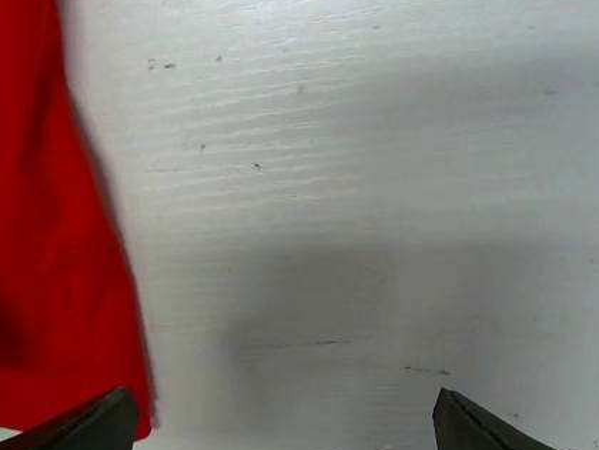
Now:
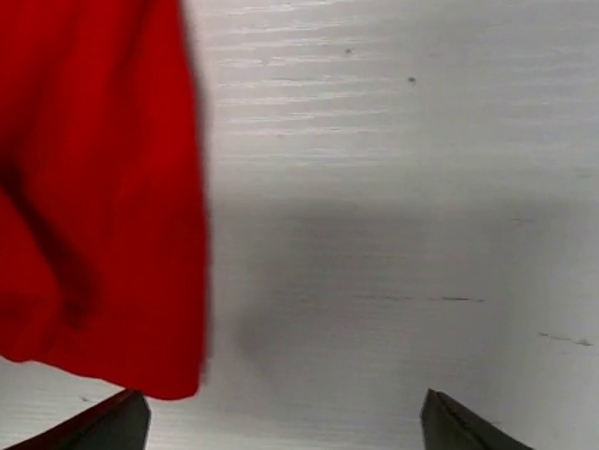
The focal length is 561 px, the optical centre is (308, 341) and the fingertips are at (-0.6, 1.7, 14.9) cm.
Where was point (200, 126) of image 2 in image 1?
[108, 205]
